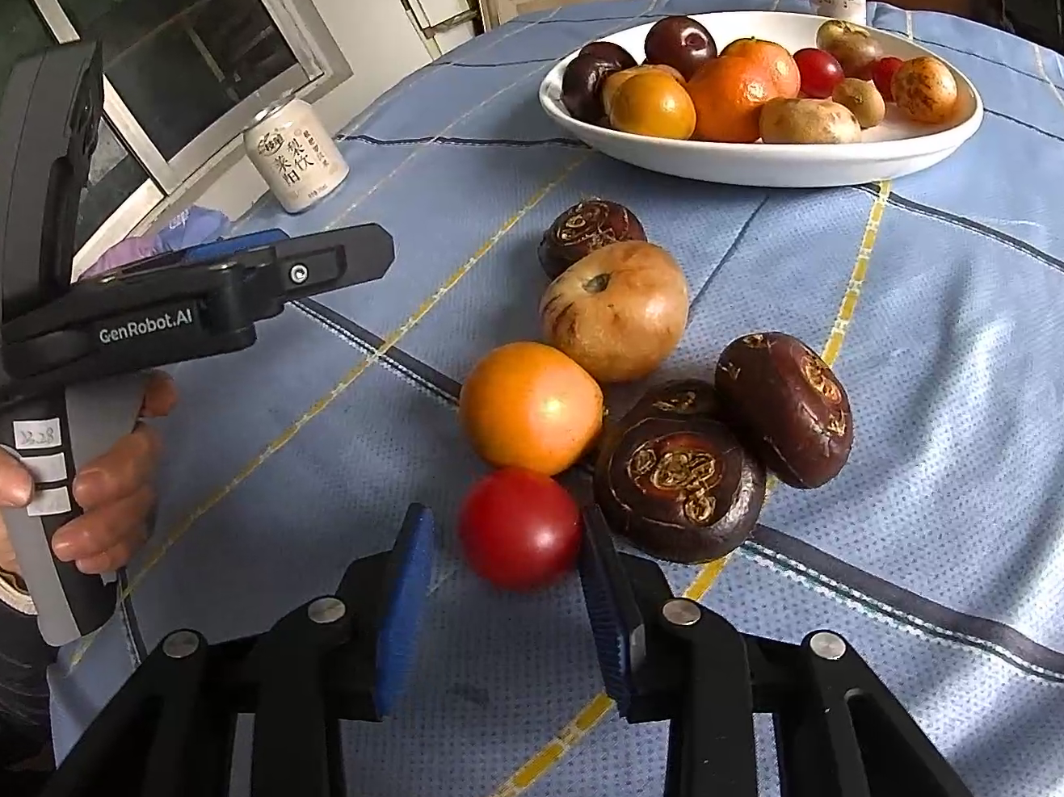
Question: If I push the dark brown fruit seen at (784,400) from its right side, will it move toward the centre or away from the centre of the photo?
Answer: Toward the centre

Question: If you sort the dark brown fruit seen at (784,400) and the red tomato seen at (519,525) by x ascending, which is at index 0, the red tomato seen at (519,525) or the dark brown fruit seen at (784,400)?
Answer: The red tomato

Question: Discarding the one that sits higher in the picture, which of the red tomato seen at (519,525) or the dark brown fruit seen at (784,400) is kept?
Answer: The red tomato

